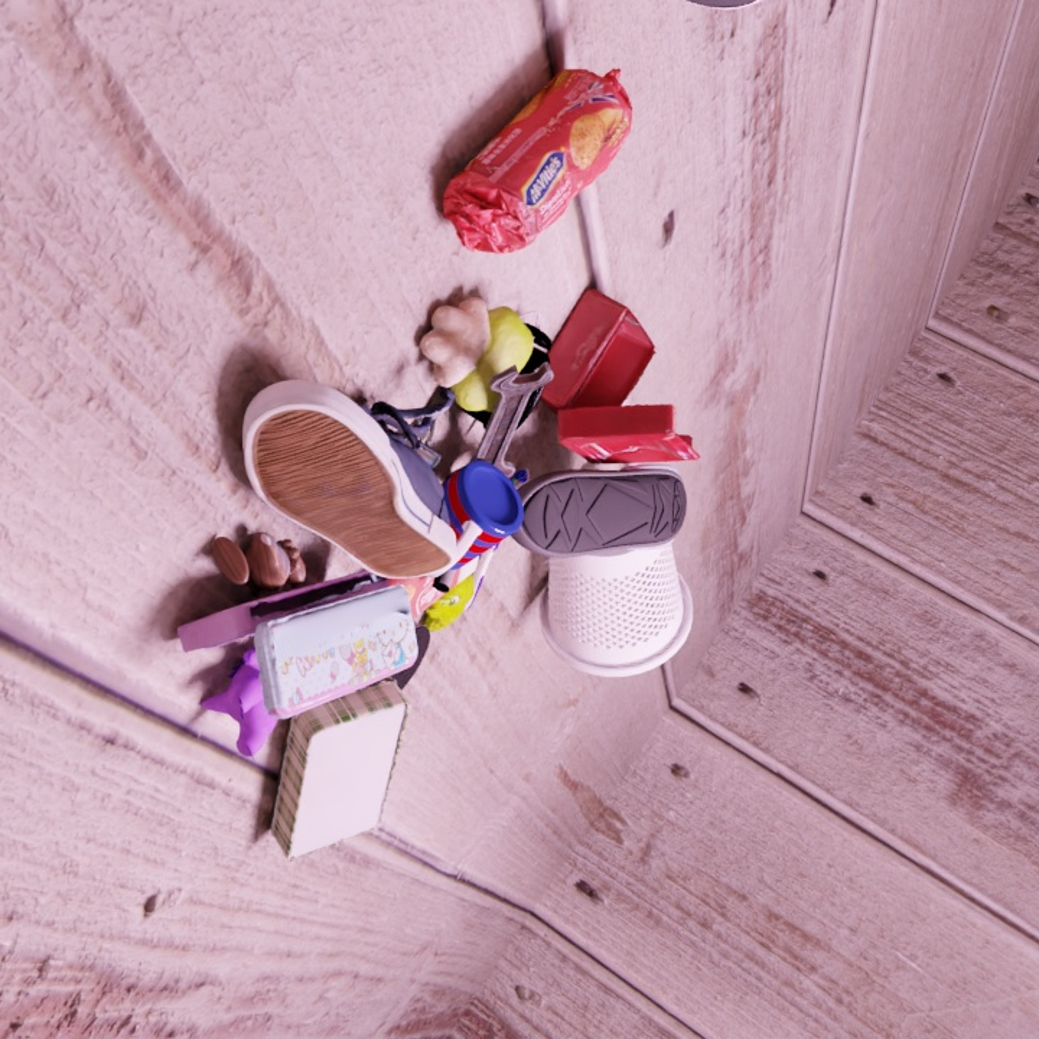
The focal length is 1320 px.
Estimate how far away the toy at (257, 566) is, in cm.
100.7
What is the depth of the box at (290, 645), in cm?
105.0
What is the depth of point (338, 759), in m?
1.288
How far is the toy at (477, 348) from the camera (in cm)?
109.9
